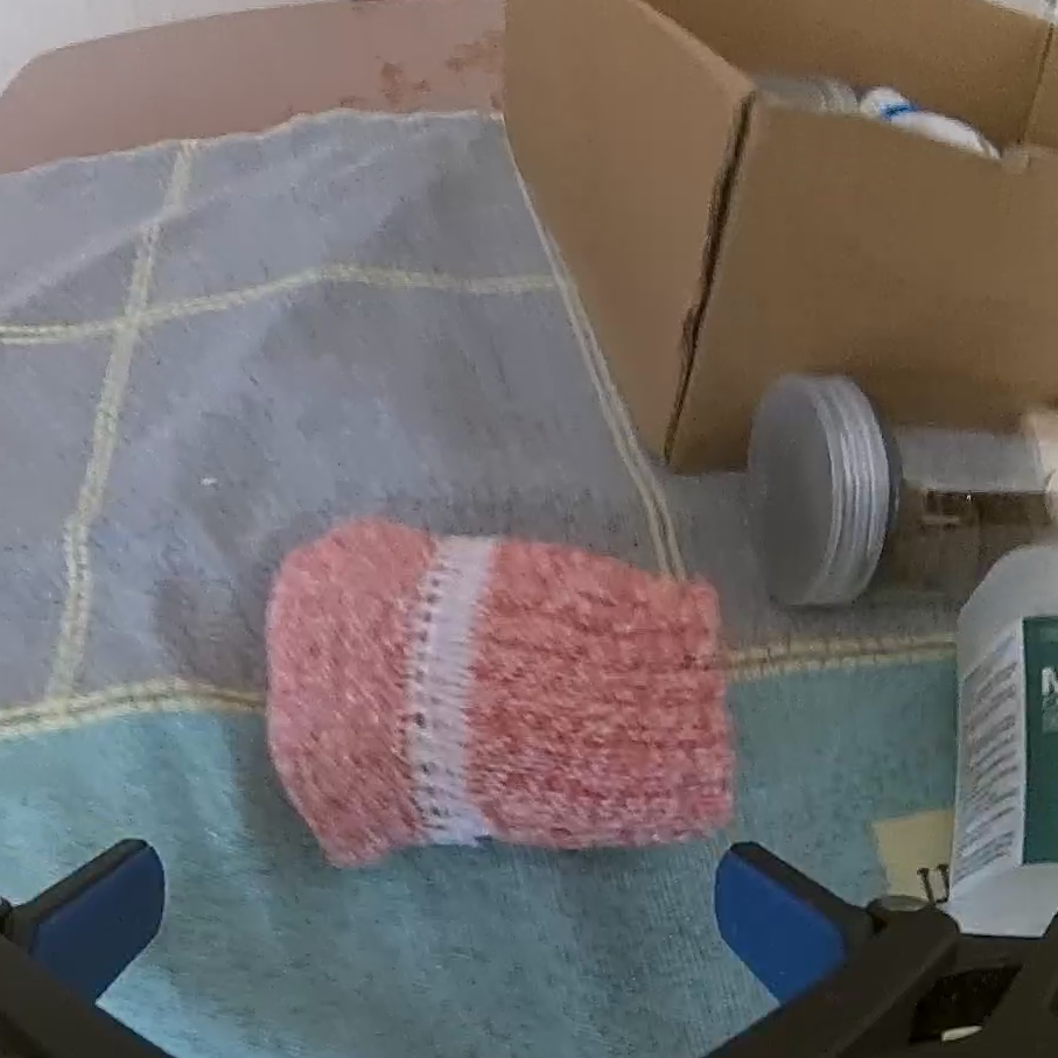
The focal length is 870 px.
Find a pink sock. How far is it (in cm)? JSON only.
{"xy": [453, 688], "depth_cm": 14.4}
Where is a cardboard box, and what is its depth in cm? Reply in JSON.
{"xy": [738, 242], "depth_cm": 15.9}
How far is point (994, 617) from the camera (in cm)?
15.9
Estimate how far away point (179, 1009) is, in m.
0.143
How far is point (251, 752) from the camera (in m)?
0.172
